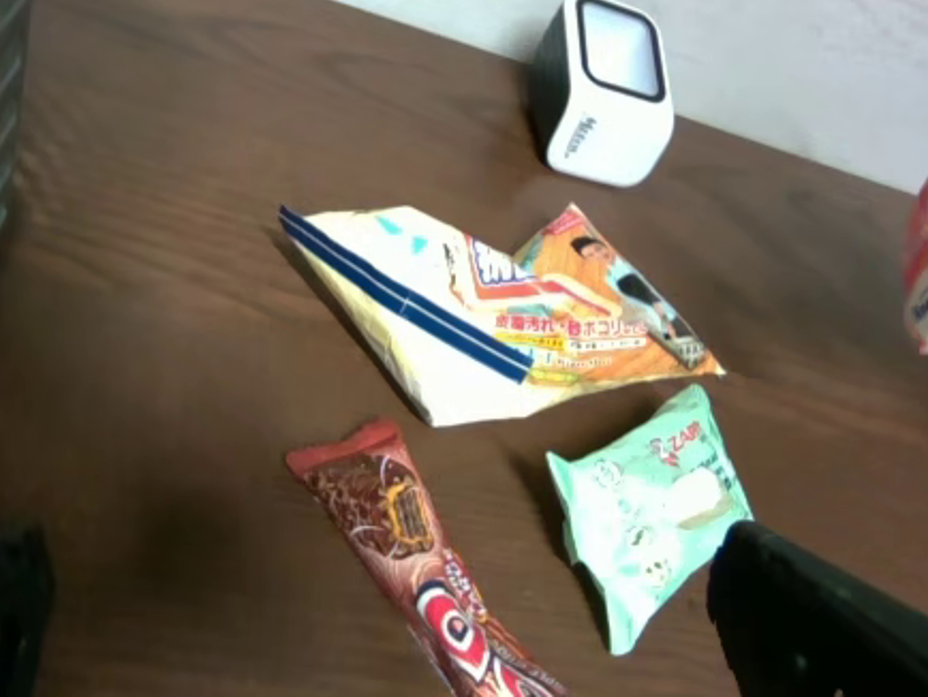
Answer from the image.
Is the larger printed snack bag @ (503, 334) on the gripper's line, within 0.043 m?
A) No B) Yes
A)
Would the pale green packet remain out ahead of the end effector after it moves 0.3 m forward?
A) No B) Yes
A)
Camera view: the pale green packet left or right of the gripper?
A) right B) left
A)
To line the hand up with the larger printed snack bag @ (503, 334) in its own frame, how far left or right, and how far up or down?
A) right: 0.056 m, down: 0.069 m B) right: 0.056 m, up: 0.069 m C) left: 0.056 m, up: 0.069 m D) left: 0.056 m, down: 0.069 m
A)
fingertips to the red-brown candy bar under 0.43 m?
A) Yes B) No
A)
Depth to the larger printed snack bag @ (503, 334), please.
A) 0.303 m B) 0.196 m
A)
